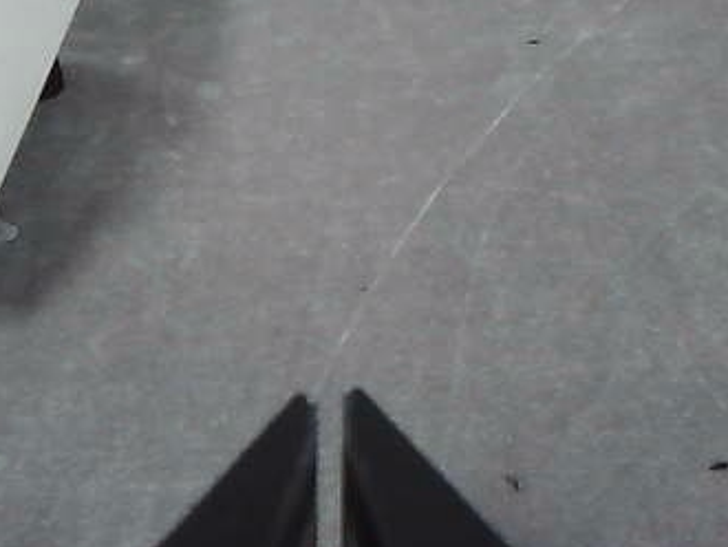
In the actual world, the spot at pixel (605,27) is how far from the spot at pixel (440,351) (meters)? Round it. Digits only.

0.23

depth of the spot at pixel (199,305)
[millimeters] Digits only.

317

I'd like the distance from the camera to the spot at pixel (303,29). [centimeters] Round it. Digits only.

47

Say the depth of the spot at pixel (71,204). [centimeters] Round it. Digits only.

36

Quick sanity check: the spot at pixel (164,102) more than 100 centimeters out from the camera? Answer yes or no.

no

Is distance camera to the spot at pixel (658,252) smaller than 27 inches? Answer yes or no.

yes

